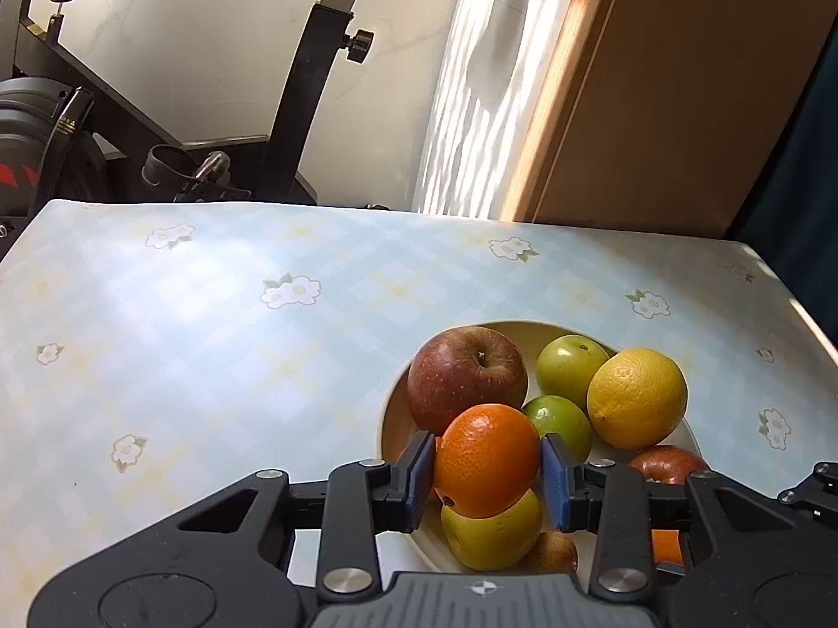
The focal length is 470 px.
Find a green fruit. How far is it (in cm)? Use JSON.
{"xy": [551, 412], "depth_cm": 23.8}
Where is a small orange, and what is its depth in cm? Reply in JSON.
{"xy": [488, 451], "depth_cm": 13.7}
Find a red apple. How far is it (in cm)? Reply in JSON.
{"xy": [467, 367], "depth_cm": 23.0}
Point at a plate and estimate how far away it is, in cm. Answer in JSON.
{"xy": [530, 336], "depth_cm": 31.6}
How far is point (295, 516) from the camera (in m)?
0.089
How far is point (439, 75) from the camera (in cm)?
90.5
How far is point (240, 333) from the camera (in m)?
0.281
